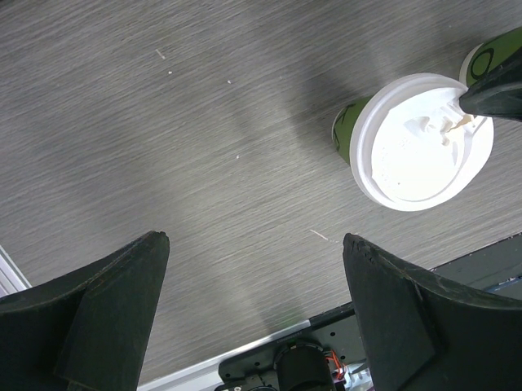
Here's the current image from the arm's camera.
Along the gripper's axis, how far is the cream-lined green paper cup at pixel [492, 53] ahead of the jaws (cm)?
18.7

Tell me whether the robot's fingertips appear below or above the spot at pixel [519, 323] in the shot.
above

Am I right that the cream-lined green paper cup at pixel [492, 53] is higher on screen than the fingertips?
yes

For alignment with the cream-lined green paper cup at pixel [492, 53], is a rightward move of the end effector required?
yes

